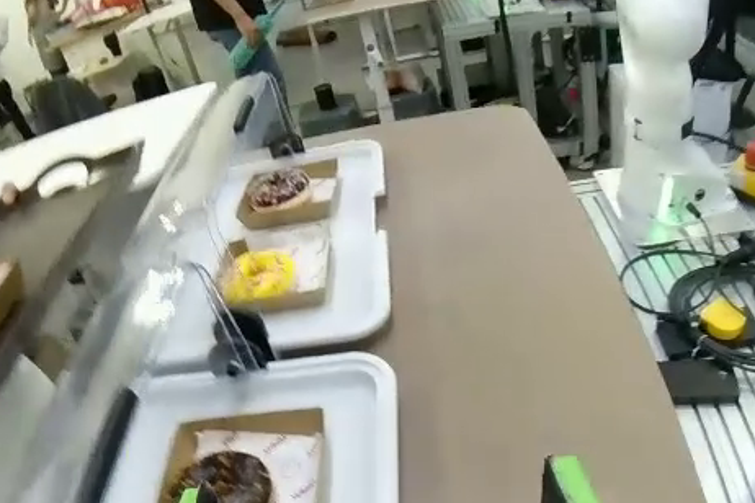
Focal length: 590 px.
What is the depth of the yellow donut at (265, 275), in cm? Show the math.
Actual size ≈ 7.9 cm
Opposite edges: (227, 279), (292, 271)
Size in the image = sqrt((292 - 227)^2 + (279 - 271)^2) = 65 px
Depth = focal length * actual size / size in the image = 590 * 7.9 / 65 = 71.7 cm
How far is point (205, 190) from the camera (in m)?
0.565
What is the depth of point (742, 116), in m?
2.404
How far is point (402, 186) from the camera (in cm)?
84.1
